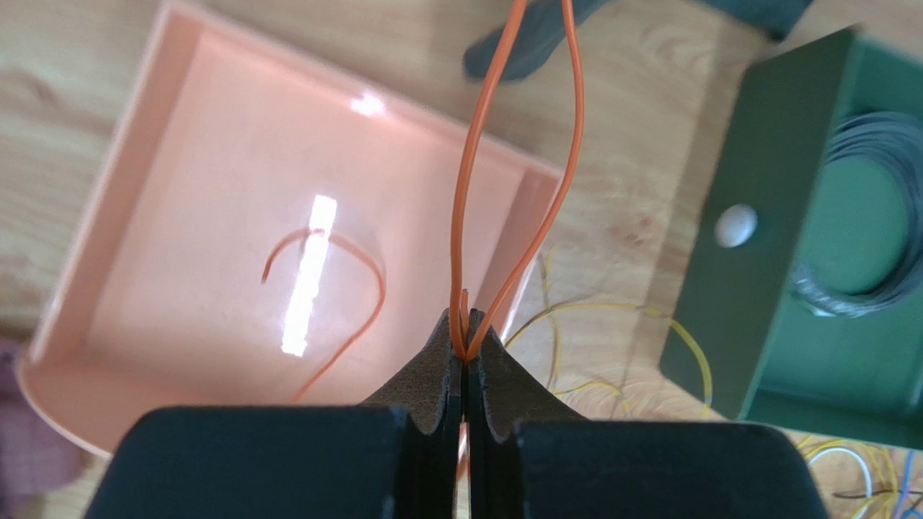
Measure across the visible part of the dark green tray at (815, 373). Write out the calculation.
True size ≈ 19.4 cm
Edges: (799, 48), (799, 429)
Size in the image = 429 − 48 = 381 px
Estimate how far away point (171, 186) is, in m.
0.220
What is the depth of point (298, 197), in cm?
23.0
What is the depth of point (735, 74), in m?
0.263
